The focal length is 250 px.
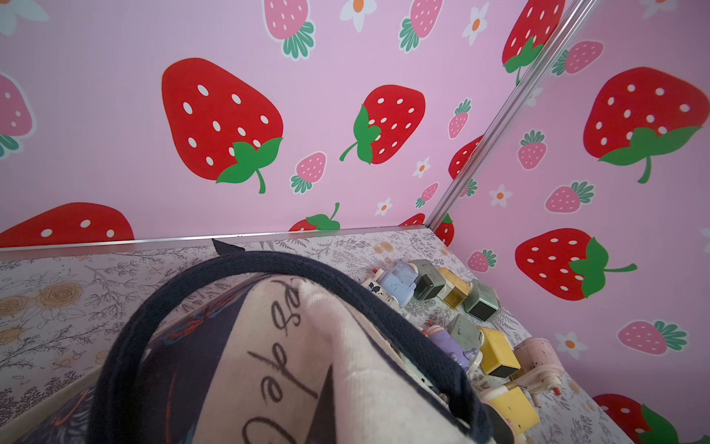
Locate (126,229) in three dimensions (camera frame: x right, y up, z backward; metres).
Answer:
(-0.355, 0.003, -0.400)

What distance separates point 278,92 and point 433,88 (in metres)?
0.326

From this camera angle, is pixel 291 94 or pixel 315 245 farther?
pixel 315 245

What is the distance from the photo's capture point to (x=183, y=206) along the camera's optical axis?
1.381 feet

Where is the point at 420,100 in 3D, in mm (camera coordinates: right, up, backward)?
(155, 257, -522)

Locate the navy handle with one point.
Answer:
(269, 264)

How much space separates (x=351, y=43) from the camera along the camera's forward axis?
0.389 meters

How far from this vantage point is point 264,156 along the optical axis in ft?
1.423

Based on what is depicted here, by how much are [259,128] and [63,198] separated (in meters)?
0.276

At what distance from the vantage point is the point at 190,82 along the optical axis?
32.6 centimetres

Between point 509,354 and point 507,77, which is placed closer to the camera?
point 509,354

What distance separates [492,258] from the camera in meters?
0.747

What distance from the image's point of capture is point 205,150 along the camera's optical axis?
1.260ft

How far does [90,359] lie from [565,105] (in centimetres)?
95.2

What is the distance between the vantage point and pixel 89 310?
1.039ft

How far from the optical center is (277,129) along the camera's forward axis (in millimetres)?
416

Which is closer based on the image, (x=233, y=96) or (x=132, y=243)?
(x=233, y=96)

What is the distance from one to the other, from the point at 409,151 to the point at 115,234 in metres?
0.588
